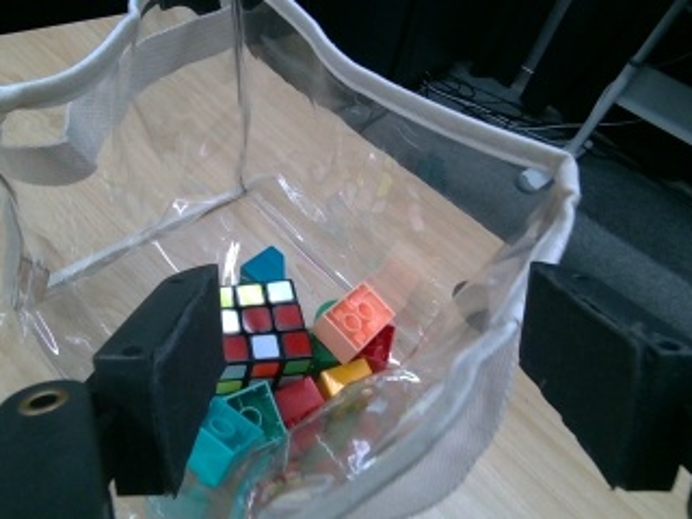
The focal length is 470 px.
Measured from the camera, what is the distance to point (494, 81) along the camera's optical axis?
206.8cm

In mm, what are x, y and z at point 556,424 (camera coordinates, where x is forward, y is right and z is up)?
(345, 153, -120)

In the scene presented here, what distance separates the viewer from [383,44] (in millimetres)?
1552

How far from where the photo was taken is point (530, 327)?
93 mm

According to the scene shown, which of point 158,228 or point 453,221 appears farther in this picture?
point 453,221

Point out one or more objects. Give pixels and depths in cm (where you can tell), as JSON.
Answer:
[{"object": "teal brick", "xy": [232, 424], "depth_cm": 24.0}, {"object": "orange brick", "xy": [366, 318], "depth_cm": 30.9}, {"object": "puzzle cube", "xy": [260, 329], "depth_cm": 27.1}, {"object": "yellow brick", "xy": [344, 379]}, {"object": "red brick", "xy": [301, 398], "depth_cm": 27.8}]

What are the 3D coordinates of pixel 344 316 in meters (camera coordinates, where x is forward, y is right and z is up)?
(0.304, -0.001, -0.037)

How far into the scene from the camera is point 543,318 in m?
0.088

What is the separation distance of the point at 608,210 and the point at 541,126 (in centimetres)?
45.1

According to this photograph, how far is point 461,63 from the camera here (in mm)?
2079

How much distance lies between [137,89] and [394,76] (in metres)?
1.493

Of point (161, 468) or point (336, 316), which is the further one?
point (336, 316)

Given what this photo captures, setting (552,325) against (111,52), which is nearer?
(552,325)

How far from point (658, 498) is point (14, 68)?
26.23 inches

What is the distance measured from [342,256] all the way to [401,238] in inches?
2.45

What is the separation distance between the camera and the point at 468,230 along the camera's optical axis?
1.506 feet

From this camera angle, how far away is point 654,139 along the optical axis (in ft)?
5.914

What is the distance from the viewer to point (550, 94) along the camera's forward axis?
6.299 ft
